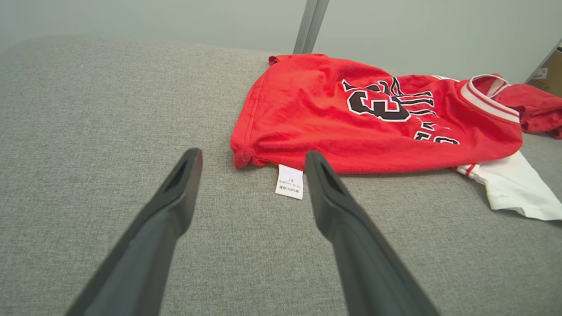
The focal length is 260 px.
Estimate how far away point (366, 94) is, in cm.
33.0
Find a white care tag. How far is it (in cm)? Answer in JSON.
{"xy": [289, 181], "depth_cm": 23.2}
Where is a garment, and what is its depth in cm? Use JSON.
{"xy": [409, 123], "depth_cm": 30.9}
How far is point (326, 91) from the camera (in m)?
0.336
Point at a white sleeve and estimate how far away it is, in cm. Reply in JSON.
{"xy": [518, 192], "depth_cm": 27.6}
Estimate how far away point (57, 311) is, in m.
0.150
